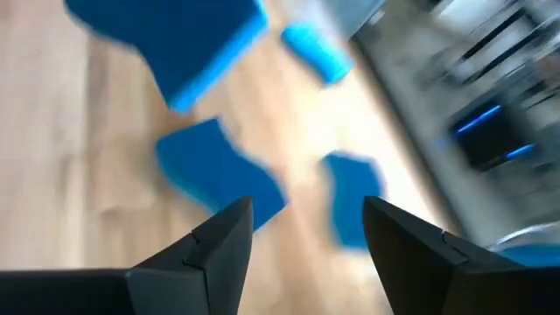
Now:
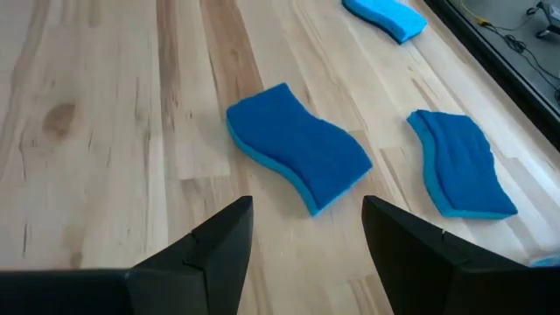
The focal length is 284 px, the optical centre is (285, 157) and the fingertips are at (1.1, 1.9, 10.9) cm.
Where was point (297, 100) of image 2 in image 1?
[225, 135]
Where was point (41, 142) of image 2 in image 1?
out of view
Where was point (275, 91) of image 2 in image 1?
[205, 125]
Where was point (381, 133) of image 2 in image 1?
[298, 172]
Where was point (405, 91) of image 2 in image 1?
[325, 132]
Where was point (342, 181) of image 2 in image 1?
[260, 216]
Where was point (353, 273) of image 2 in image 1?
[259, 304]
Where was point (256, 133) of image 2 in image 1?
[184, 168]
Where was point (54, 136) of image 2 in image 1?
out of view
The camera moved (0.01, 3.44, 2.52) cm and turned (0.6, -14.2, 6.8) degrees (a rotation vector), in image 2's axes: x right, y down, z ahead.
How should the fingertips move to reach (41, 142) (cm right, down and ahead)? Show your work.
In image 1: out of view, so can't triangulate
Estimated depth ≈ 18.1 cm
Right of the camera ≈ -15.8 cm
Down from the camera ≈ -1.0 cm
Offset = (right, down, depth) − fingertips = (-15.8, -1.0, 18.1) − (1.1, 1.9, 10.9) = (-16.9, -2.9, 7.2) cm
Between the fingers? no
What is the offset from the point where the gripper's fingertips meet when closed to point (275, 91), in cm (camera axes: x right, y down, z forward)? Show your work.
In image 1: (205, 125)
Lens distortion: small
Corrected for the turn = (205, 125) rotated by (-0.6, 14.2, -6.8) degrees = (274, 134)
Parallax in y = 134 − 91 = 43 px
Pixels from centre = 134 − 157 = -23 px
Depth = (focal length × move down − pixels from centre × move ahead) ÷ parallax = (284 × 3.44 − (-23) × 2.52) ÷ 43 = (976.96 − (-57.96)) ÷ 43 = 1034.92 ÷ 43 = 24.1 cm
Right of the camera = (x − centre x) × depth ÷ focal length = (275 − 285) × 24.1 ÷ 284 = -0.8 cm
Down from the camera = (y − centre y) × depth ÷ focal length = (91 − 157) × 24.1 ÷ 284 = -5.6 cm
Offset = (right, down, depth) − fingertips = (-0.8, -5.6, 24.1) − (1.1, 1.9, 10.9) = (-1.9, -7.5, 13.2) cm
Between the fingers? no
